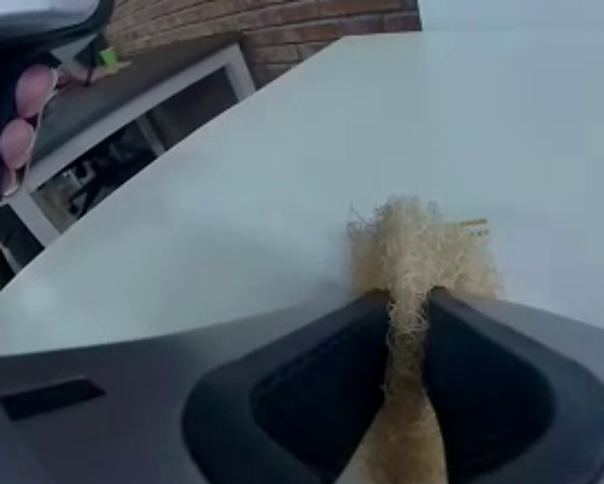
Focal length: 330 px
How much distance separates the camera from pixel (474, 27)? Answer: Approximately 36.6 centimeters.
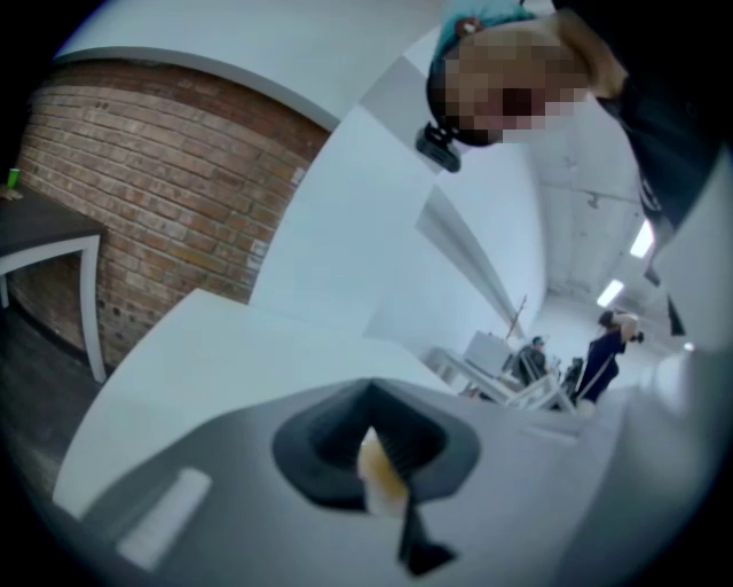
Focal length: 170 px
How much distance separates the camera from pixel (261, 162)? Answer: Approximately 46.0 centimeters.
